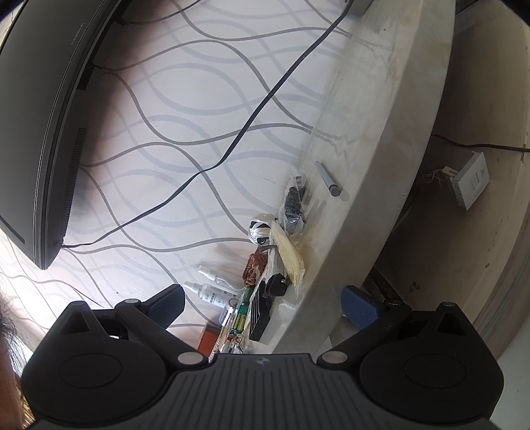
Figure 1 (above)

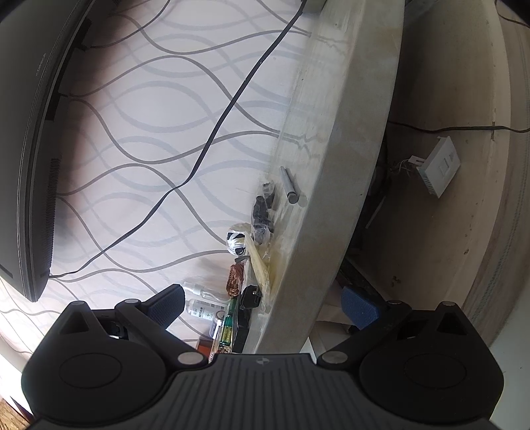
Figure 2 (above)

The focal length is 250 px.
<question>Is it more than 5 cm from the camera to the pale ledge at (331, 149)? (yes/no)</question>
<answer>yes</answer>
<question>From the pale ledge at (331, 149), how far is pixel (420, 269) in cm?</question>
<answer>They're about 15.9 cm apart.</answer>
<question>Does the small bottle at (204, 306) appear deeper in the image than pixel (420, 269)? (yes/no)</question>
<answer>yes</answer>
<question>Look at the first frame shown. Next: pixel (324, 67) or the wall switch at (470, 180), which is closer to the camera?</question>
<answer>The wall switch at (470, 180) is nearer.</answer>
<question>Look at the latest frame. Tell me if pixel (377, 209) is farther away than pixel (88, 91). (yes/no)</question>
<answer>no</answer>
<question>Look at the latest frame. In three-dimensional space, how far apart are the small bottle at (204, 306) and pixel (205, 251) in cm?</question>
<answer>That's roughly 12.4 cm.</answer>
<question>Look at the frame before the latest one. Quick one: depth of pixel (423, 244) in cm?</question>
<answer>Approximately 24.0 cm.</answer>
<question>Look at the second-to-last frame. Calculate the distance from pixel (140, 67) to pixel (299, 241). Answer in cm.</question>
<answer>Roughly 54.7 cm.</answer>
